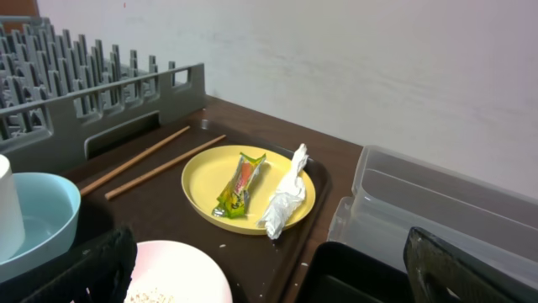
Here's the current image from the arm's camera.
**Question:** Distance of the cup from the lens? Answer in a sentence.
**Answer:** That's 23 cm.

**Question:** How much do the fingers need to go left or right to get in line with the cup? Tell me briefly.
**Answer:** Roughly 21 cm to the left for the cup.

